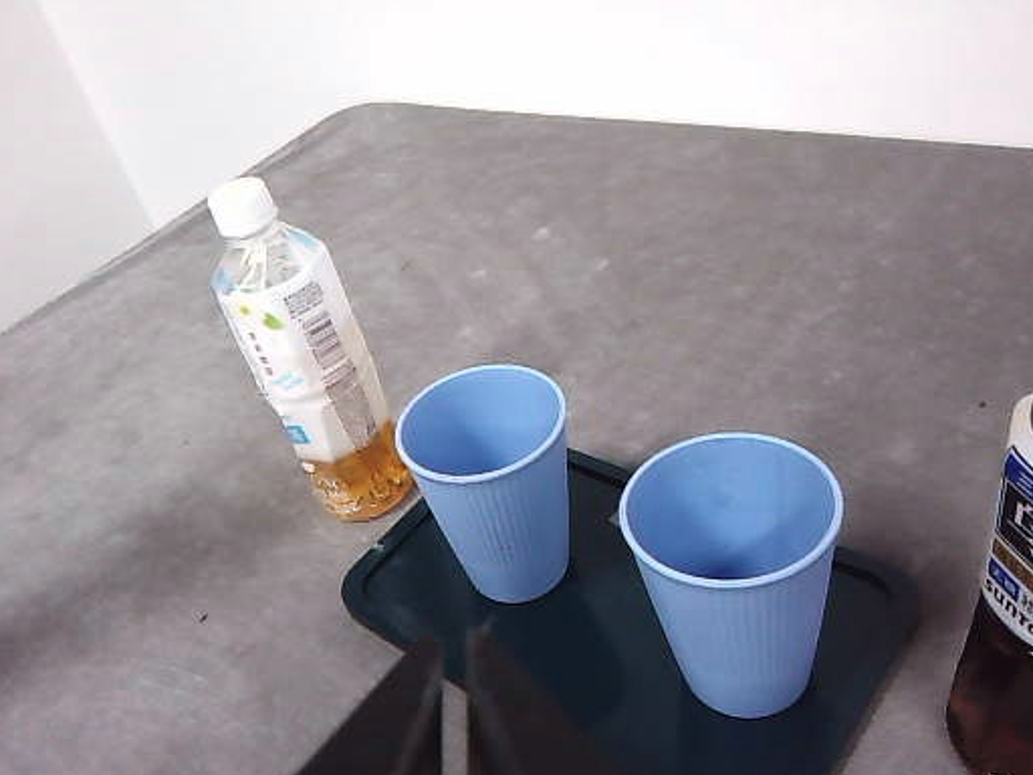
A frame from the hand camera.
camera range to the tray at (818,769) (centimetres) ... 37.8
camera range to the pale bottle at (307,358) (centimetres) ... 46.8
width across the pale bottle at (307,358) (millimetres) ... 62
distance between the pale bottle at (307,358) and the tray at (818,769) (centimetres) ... 30.2
